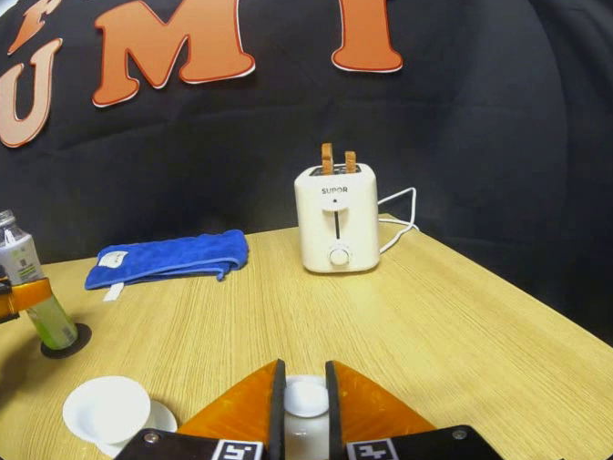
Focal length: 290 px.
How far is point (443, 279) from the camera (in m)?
0.389
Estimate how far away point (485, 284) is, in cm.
34.5
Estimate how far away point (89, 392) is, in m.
0.153
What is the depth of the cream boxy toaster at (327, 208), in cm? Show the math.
Physical size ≈ 12.3 cm
Edges: (297, 210), (377, 207)
Apparent size = √((377 - 297)² + (210 - 207)²) = 80 px
Distance = focal length · physical size / apparent size = 290 · 12.3 / 80 = 44.6 cm
